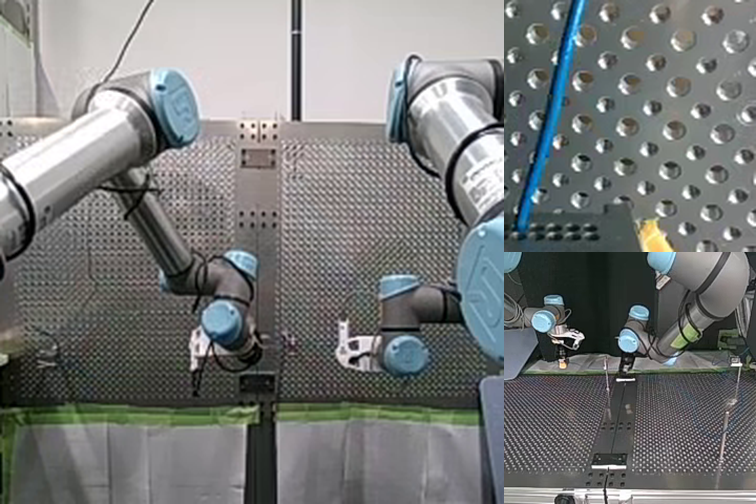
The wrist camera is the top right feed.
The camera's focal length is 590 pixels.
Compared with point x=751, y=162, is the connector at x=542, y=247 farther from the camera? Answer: No
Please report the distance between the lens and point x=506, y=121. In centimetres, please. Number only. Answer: 26.9
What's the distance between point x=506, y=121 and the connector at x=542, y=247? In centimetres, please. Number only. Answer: 16.5
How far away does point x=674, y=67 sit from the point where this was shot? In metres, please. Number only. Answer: 0.255
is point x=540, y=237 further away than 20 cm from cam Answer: No
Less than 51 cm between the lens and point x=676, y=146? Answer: Yes
